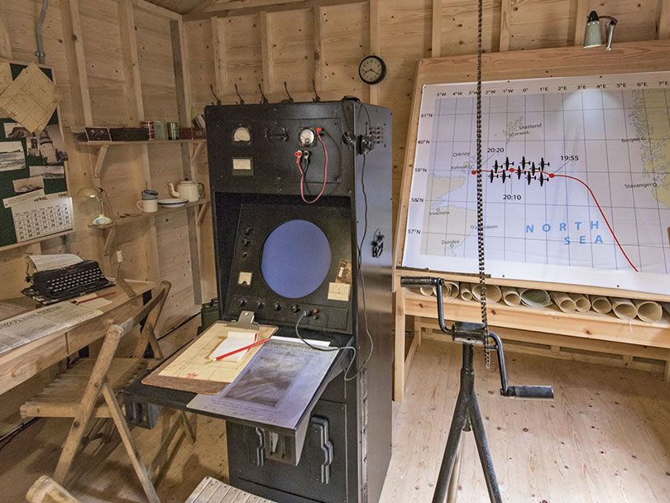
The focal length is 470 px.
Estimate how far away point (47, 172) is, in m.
2.389
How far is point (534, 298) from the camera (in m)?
2.275
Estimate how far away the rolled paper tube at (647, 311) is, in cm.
208.4
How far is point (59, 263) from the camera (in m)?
2.250
